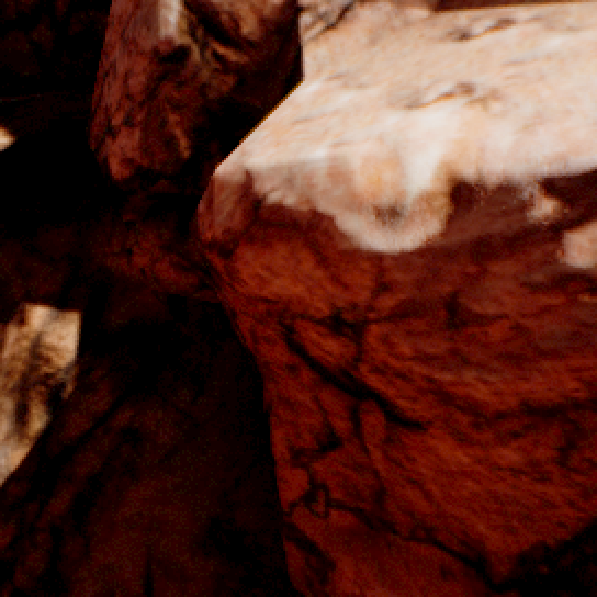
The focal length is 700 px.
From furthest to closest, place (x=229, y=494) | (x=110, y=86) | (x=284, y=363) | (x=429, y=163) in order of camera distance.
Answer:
(x=110, y=86)
(x=229, y=494)
(x=284, y=363)
(x=429, y=163)

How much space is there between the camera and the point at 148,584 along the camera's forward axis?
31.1 ft

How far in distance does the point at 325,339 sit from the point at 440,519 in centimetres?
252

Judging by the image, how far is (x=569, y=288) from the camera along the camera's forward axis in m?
6.05

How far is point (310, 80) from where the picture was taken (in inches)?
388

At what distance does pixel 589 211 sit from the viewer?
20.1ft

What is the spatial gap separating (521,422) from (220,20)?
719cm

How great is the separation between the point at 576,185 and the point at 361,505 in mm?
4452

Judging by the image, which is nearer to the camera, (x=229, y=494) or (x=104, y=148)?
(x=229, y=494)

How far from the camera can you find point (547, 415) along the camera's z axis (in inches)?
268

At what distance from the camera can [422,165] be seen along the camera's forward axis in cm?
680

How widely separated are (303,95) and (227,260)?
288 cm

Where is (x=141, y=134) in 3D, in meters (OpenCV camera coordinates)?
(-2.50, -2.52, 10.99)

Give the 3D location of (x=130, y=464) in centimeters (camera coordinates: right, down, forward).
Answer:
(-262, 259, 1046)

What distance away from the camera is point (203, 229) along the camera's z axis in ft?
26.6

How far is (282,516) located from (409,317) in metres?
4.15

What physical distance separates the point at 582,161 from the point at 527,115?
2.56 ft

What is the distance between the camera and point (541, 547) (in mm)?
7213

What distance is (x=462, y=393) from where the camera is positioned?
6982 mm

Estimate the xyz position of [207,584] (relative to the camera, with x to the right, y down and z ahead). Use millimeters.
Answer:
(-1288, 4046, 9483)

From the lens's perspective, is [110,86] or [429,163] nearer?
[429,163]

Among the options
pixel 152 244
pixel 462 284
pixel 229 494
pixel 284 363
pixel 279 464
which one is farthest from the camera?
pixel 152 244

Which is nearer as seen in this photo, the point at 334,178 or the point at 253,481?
the point at 334,178
